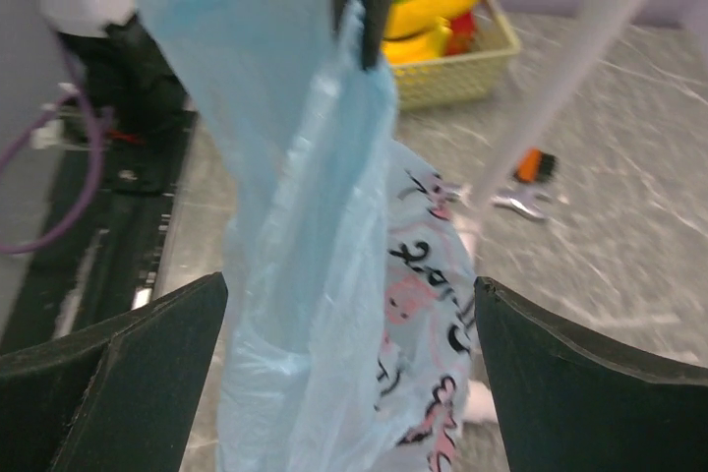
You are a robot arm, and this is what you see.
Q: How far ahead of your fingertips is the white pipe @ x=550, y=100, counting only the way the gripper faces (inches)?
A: 7.0 in
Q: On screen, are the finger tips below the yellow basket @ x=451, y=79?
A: Yes
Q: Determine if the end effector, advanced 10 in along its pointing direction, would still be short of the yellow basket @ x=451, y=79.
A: Yes
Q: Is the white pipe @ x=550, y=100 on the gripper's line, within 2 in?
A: No
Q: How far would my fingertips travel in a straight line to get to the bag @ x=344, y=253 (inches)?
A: 0.7 in
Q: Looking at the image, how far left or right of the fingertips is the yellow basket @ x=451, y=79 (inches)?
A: 4.3 in right
